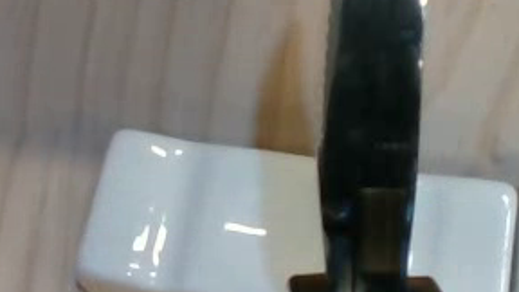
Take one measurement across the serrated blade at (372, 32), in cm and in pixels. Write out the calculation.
Physical size ~ 1.3 cm
Edges: (329, 30), (423, 36)
Apparent size = sqrt((423 - 329)**2 + (36 - 30)**2) = 94 px
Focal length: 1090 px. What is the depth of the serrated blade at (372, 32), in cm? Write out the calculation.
Depth = focal length * physical size / apparent size = 1090 * 1.3 / 94 = 15.1 cm
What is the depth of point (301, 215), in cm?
28.7
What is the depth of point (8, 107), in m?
0.328
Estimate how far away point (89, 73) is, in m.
0.327
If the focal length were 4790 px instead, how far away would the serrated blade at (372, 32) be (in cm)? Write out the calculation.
Depth = focal length * physical size / apparent size = 4790 * 1.3 / 94 = 66.2 cm
